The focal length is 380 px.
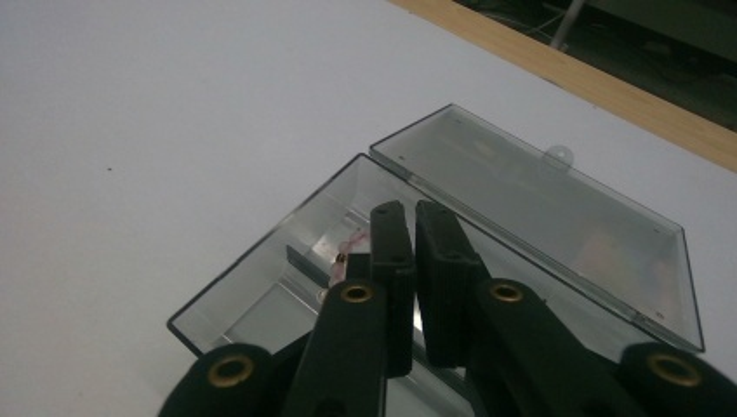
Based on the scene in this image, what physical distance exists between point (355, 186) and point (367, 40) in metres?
0.194

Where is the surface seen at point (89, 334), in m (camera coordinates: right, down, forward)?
(-0.134, 0.061, 0.180)

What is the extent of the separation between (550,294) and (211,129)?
9.30 inches

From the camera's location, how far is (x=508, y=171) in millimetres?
271

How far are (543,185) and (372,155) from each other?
13.2 centimetres

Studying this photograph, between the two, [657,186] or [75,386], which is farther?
[657,186]

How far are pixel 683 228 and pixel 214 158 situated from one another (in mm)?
321

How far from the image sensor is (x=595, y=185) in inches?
10.65

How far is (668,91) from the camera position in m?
1.549

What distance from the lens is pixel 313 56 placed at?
32.9 cm

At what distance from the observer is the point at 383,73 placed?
32.4cm

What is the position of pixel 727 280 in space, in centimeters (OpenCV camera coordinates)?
(22.9, 4.6, 23.9)

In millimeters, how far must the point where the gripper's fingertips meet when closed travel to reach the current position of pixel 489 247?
91

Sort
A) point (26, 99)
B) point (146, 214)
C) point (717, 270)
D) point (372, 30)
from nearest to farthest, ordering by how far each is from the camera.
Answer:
1. point (146, 214)
2. point (717, 270)
3. point (26, 99)
4. point (372, 30)

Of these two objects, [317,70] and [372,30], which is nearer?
[317,70]

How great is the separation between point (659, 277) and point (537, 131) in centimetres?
13.3

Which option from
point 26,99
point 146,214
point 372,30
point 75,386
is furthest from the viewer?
point 372,30

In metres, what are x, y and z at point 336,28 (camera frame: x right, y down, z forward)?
(-0.030, -0.171, 0.358)

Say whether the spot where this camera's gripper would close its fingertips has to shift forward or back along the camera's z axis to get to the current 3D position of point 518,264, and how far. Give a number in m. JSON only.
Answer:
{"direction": "forward", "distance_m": 0.069}

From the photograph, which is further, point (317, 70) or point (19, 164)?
point (317, 70)

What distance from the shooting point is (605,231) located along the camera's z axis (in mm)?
247

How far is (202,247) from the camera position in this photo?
21.3cm

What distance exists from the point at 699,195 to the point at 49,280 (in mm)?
422

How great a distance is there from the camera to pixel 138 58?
30.4 cm

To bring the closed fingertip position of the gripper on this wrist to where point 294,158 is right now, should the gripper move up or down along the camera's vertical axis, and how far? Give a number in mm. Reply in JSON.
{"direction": "up", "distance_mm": 40}

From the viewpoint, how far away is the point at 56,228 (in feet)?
0.689

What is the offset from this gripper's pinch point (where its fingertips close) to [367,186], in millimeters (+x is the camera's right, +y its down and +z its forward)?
(-9, -19, 110)
